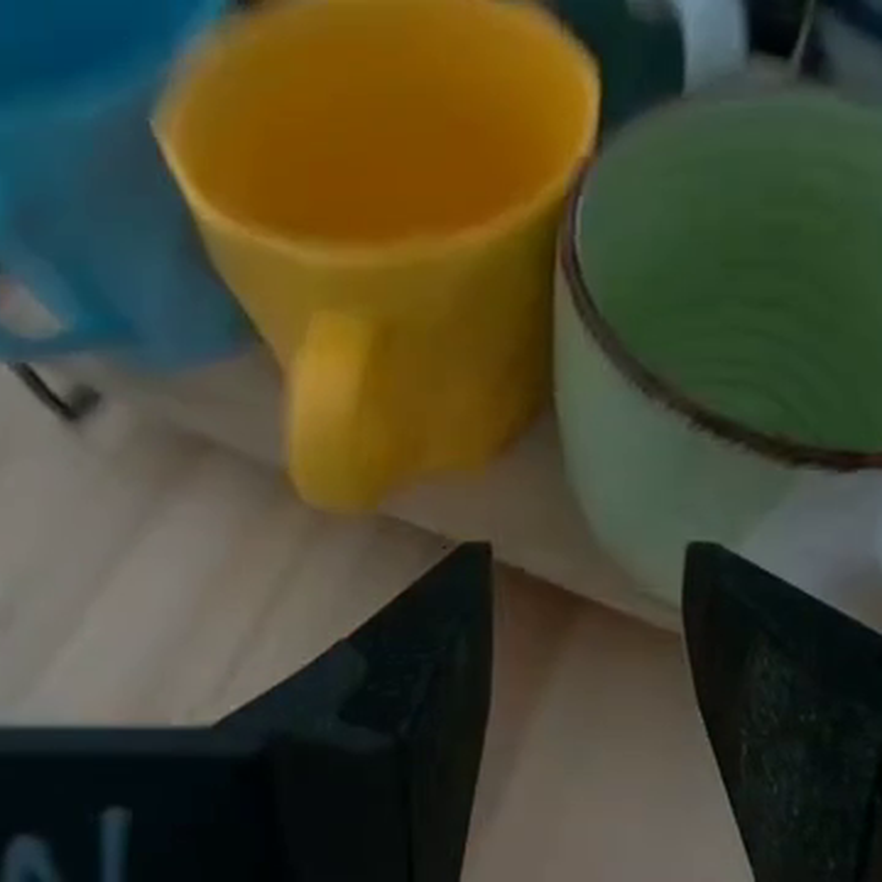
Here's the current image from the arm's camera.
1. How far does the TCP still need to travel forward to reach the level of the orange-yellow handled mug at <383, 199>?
13.4cm
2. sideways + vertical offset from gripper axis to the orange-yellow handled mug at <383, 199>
left: 5.1cm, up: 4.6cm
